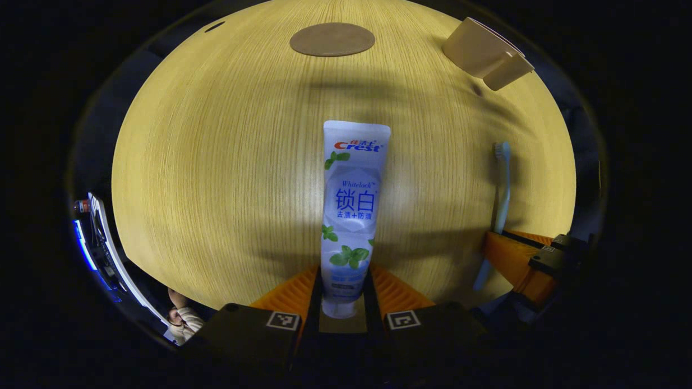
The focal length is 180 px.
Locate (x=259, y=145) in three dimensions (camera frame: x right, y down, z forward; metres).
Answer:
(-0.087, -0.057, 0.161)

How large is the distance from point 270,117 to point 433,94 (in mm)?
183

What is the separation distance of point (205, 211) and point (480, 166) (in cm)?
34.1

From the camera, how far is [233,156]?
161mm

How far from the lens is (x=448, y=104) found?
6.30 inches

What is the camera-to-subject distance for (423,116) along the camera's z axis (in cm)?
16.2

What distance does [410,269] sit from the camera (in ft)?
0.618

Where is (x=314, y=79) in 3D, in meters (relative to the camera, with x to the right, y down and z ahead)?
(-0.033, -0.138, 0.151)

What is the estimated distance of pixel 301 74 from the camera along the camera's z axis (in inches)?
5.86

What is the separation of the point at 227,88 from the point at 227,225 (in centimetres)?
18.8

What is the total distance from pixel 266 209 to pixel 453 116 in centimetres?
24.0

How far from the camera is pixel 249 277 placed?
18.2 cm

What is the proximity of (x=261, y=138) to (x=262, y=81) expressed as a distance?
81mm

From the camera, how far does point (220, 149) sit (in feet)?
0.521

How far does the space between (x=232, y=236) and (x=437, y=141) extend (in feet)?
0.847

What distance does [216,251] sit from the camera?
17.6cm

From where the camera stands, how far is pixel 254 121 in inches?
6.14

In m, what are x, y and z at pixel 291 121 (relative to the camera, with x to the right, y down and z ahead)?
(-0.054, -0.082, 0.158)
